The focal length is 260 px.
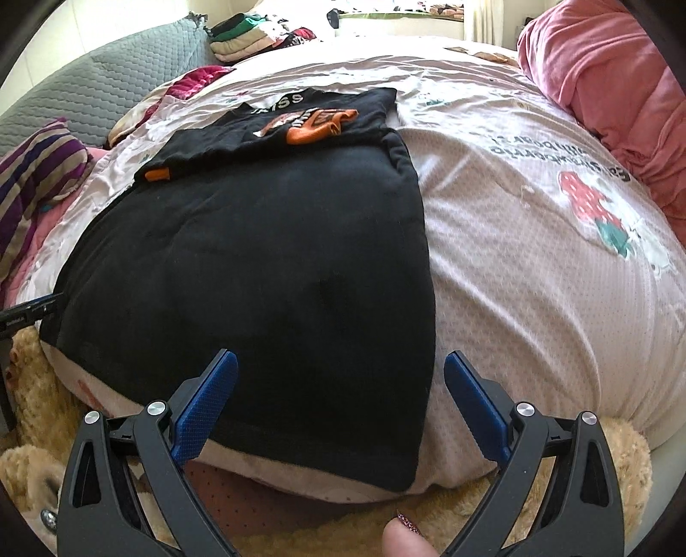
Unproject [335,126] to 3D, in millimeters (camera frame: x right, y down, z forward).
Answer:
(-5, -154, 230)

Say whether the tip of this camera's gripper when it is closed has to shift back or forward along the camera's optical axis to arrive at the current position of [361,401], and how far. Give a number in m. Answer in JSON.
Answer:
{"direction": "back", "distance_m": 0.022}

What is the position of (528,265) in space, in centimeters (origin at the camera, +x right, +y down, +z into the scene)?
(10.8, -0.9, 12.4)

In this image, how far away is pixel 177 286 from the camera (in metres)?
0.156

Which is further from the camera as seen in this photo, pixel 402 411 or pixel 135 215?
pixel 135 215

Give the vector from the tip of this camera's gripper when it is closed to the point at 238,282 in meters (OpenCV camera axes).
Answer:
(-0.062, -0.035, 0.019)

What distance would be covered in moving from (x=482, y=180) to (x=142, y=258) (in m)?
0.282

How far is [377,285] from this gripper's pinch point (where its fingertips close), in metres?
0.038

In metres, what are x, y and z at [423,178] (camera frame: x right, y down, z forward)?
(0.060, -0.076, 0.176)

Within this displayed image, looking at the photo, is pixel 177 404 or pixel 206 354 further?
pixel 206 354

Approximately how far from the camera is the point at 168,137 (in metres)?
0.440

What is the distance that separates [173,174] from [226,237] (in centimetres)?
19.5

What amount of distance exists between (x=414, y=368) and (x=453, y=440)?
0.043m

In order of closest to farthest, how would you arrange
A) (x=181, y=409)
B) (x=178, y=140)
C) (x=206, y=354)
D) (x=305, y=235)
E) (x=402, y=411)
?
(x=181, y=409) → (x=402, y=411) → (x=206, y=354) → (x=305, y=235) → (x=178, y=140)

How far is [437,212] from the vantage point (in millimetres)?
158

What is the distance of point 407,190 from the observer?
16.0cm

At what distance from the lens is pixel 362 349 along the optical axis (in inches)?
4.60

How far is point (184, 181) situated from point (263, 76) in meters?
0.567

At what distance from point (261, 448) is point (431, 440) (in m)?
0.084

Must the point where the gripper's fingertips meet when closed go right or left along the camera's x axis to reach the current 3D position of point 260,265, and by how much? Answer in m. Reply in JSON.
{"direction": "left", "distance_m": 0.049}

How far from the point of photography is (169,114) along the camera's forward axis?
58.4cm

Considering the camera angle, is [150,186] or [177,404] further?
[150,186]

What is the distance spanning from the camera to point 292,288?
0.139m

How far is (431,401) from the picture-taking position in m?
0.107

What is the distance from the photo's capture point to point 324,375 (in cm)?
11.5

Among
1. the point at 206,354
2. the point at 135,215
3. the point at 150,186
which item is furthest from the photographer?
the point at 150,186

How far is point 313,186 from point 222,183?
4.16 inches
